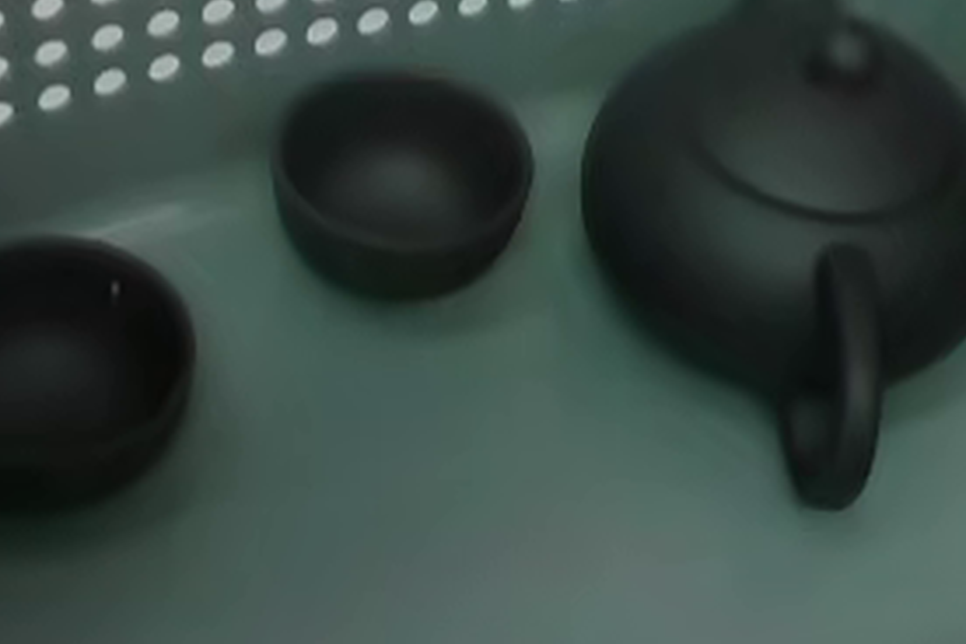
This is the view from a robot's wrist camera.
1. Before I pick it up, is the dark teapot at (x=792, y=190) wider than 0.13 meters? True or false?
False
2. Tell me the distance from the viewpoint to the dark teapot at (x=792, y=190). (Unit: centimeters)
39.5 centimeters
